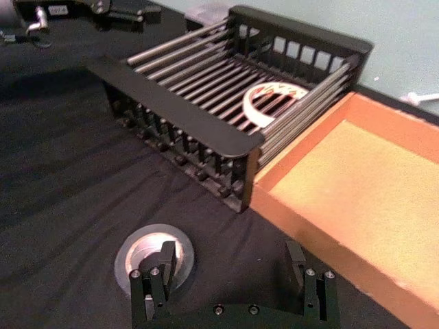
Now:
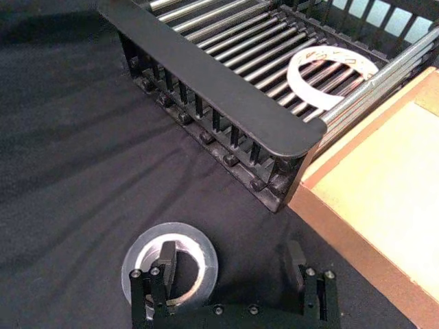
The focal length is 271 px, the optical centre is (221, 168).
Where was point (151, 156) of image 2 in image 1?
[134, 179]
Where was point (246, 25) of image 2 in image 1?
[209, 71]
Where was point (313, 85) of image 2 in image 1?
[265, 113]
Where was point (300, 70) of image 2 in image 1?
[254, 102]
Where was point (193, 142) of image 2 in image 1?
[169, 165]
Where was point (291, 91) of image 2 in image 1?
[247, 119]
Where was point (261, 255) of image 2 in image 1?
[230, 247]
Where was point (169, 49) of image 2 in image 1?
[144, 91]
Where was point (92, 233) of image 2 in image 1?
[87, 244]
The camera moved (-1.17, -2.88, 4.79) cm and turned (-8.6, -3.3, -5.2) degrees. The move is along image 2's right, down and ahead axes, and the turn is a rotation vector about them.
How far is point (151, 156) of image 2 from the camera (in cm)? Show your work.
Same point in image 1: (134, 179)
Lens distortion: small
Without the rotation = (134, 179) rotated by (8.6, 3.3, 5.2) degrees = (152, 131)
Shift in y = 131 - 156 = -25 px
Pixels from centre = 131 - 168 = -37 px
Depth = (focal length * move down - pixels from centre * move ahead) / shift = (271 * (-2.88) - (-37) * 4.79) / (-25) = (-780.48 - (-177.23)) / (-25) = -603.25 / (-25) = 24.1 cm
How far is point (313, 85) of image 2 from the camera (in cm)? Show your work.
Same point in image 1: (265, 113)
Lens distortion: small
Without the rotation = (265, 113) rotated by (8.6, 3.3, 5.2) degrees = (290, 73)
Shift in x = 290 - 313 = -23 px
Pixels from centre = 290 - 221 = 69 px
Depth = (focal length * move right - pixels from centre * move ahead) / shift = (271 * (-1.17) - 69 * 4.79) / (-23) = (-317.07 - 330.51) / (-23) = -647.58 / (-23) = 28.2 cm
